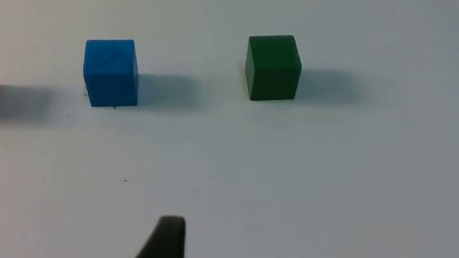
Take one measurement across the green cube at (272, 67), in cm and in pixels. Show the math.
True size ≈ 6.7 cm
Edges: (272, 36), (274, 99)
Size in the image = √((274 - 272)² + (99 - 36)²) = 63 px
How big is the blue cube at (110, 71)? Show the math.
True size ≈ 6.9 cm
Edges: (110, 40), (110, 106)
Size in the image = 106 - 40 = 66 px
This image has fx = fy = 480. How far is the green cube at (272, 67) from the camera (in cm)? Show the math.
Distance from the camera = focal length × true size / size in the image = 480 × 6.7 / 63 = 51.0 cm
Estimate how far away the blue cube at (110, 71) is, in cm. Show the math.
Distance from the camera = focal length × true size / size in the image = 480 × 6.9 / 66 = 50.2 cm
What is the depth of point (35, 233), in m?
0.414
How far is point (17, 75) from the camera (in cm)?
53.5
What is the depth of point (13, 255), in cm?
40.1
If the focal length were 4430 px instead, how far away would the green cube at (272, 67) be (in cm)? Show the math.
Distance from the camera = focal length × true size / size in the image = 4430 × 6.7 / 63 = 471.1 cm
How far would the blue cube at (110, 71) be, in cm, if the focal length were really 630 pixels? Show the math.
Distance from the camera = focal length × true size / size in the image = 630 × 6.9 / 66 = 65.9 cm
